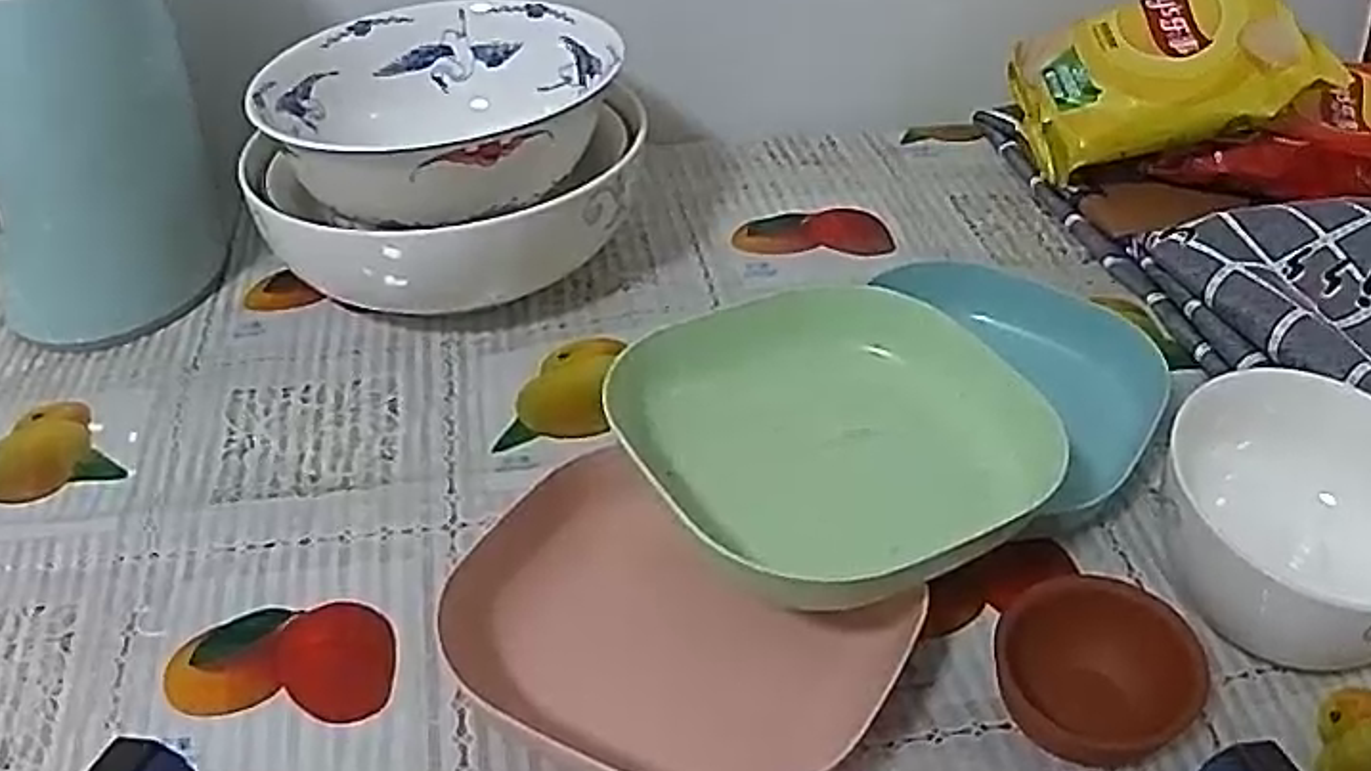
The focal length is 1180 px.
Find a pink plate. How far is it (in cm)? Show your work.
Position in the image: (595, 626)
Endpoints: (468, 551), (864, 731)
Span in pixels = sqrt((864 - 468)**2 + (731 - 551)**2) = 435 px
Actual span ~ 14.1 cm
Distance = focal length * actual span / span in pixels = 1180 * 14.1 / 435 = 38.2 cm
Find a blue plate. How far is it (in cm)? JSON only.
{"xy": [1104, 375], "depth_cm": 48.1}
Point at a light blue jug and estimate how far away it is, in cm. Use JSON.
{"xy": [96, 196], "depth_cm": 48.4}
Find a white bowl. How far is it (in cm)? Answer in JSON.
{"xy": [1327, 523], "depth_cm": 40.4}
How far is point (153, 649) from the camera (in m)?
0.382
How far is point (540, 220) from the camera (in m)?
0.482
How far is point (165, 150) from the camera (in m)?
0.508
